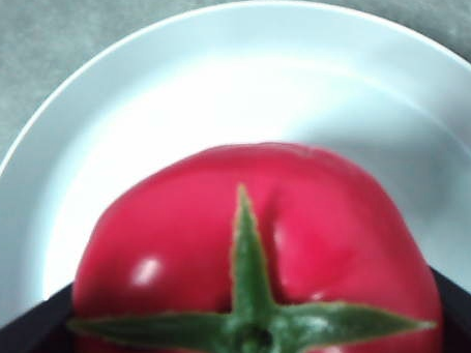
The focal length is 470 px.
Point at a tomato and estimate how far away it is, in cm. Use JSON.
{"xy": [297, 304], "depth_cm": 8.2}
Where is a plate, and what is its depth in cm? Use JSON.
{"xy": [344, 81], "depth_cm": 14.4}
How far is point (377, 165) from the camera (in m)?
0.143
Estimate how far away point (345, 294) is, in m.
0.082
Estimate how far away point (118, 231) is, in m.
0.093
